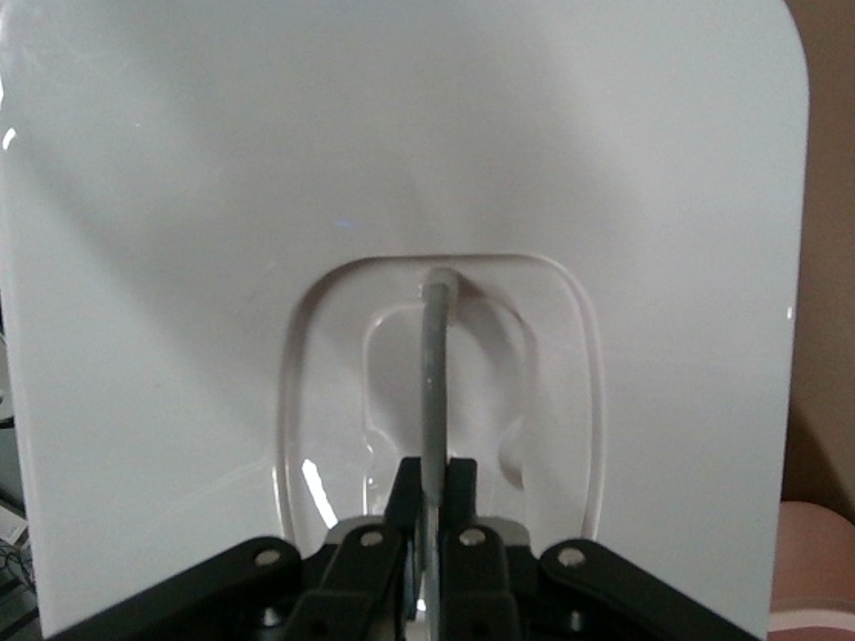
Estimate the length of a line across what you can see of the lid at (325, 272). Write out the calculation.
True size ~ 22.9 cm
Edges: (0, 272), (796, 274)
Apparent size = sqrt((796 - 0)**2 + (274 - 272)**2) = 796 px
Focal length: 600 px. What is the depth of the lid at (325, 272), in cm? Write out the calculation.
Depth = focal length * true size / apparent size = 600 * 22.9 / 796 = 17.3 cm
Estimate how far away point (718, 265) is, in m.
0.183
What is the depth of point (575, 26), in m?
0.165
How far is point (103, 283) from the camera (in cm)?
16.0
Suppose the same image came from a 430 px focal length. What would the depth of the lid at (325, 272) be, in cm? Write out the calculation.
Depth = focal length * true size / apparent size = 430 * 22.9 / 796 = 12.4 cm
